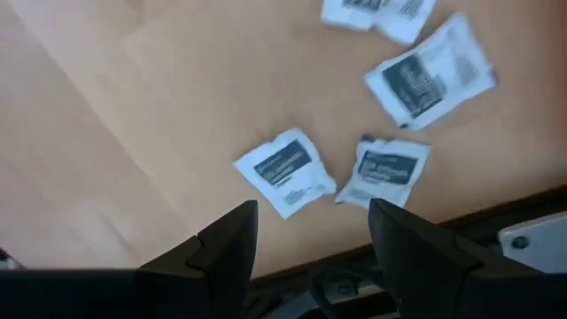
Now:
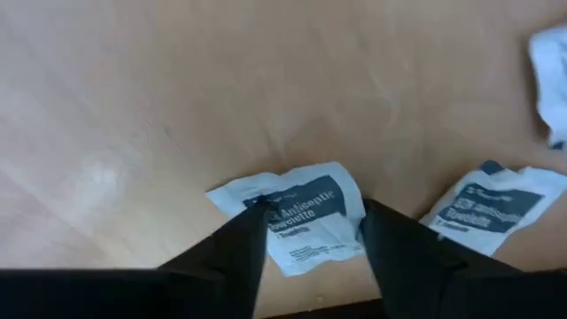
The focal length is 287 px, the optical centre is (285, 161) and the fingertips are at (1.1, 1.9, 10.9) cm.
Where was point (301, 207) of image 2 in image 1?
[285, 164]
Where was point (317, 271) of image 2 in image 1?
[302, 211]
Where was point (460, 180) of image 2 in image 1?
[357, 148]
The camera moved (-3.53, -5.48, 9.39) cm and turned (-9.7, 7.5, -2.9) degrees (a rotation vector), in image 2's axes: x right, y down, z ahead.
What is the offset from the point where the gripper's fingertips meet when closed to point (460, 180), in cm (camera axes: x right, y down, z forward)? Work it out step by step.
In image 1: (357, 148)
Lens distortion: small
With the camera's turn undone = (357, 148) rotated by (9.7, -7.5, 2.9) degrees = (321, 102)
Parallax in x = 321 - 460 = -139 px
Pixels from centre = 321 - 285 = 36 px
Depth = (focal length · move right - pixels from centre · move ahead) / parallax = (287 · (-3.53) - 36 · 9.39) / (-139) = (-1013.11 - 338.04) / (-139) = -1351.15 / (-139) = 9.7 cm
Right of the camera = (x - centre x) · depth / focal length = (460 - 285) · 9.7 / 287 = 5.9 cm
Down from the camera = (y - centre y) · depth / focal length = (180 - 161) · 9.7 / 287 = 0.6 cm
Offset = (right, down, depth) - fingertips = (5.9, 0.6, 9.7) - (1.1, 1.9, 10.9) = (4.8, -1.3, -1.2) cm
Would closing now pinch that exact spot? maybe
